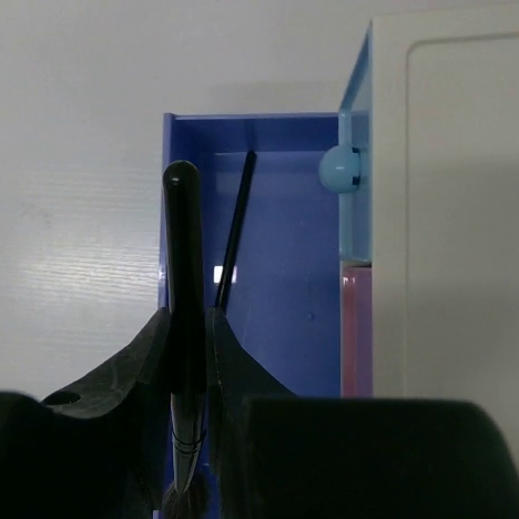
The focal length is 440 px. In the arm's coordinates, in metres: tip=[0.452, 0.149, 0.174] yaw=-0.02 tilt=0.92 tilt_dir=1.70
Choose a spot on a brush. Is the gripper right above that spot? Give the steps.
Brush: at (183, 255)
Where the gripper would land: (242, 299)
Gap right in the image ≈ 0.009 m (as if seen from straight overhead; perspective puts the point's pixel left of the landing spot)
Gap up in the image ≈ 0.019 m
Image right, in the arm's axes = (cos(yaw), sin(yaw)) = (cos(-0.02), sin(-0.02)) = (1.000, -0.020)
Image up, in the arm's axes = (-sin(yaw), cos(yaw)) = (0.020, 1.000)
Move = gap right × image right + gap up × image up = 0.009 × (1.000, -0.020) + 0.019 × (0.020, 1.000) = (0.009, 0.019) m
New position = tip + move = (0.452, 0.149) + (0.009, 0.019) = (0.461, 0.168) m
Length of the move = √(0.009² + 0.019²) = 0.021 m
Lined up (within 0.02 m)? 0.021 ≥ 0.02, so no
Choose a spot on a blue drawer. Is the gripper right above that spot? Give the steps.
Blue drawer: at (287, 288)
Where the gripper would land: (242, 299)
Gap right in the image ≈ 0.031 m
Gap up in the image ≈ 0.008 m
Image right, in the arm's axes = (cos(yaw), sin(yaw)) = (cos(-0.02), sin(-0.02)) = (1.000, -0.020)
Image up, in the arm's axes = (-sin(yaw), cos(yaw)) = (0.020, 1.000)
Move = gap right × image right + gap up × image up = 0.031 × (1.000, -0.020) + 0.008 × (0.020, 1.000) = (0.031, 0.007) m
New position = tip + move = (0.452, 0.149) + (0.031, 0.007) = (0.483, 0.156) m
Length of the move = √(0.031² + 0.007²) = 0.032 m
Lined up (within 0.02 m)? 0.032 ≥ 0.02, so no
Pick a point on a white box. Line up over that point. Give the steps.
White box: at (462, 168)
Where the gripper would land: (242, 299)
Gap right in the image ≈ 0.087 m
Gap up in the image ≈ 0.049 m
Image right, in the arm's axes = (cos(yaw), sin(yaw)) = (cos(-0.02), sin(-0.02)) = (1.000, -0.020)
Image up, in the arm's axes = (-sin(yaw), cos(yaw)) = (0.020, 1.000)
Move = gap right × image right + gap up × image up = 0.087 × (1.000, -0.020) + 0.049 × (0.020, 1.000) = (0.088, 0.047) m
New position = tip + move = (0.452, 0.149) + (0.088, 0.047) = (0.540, 0.196) m
Length of the move = √(0.088² + 0.047²) = 0.100 m
Lined up before the move (within 0.02 m)? 0.100 ≥ 0.02, so no
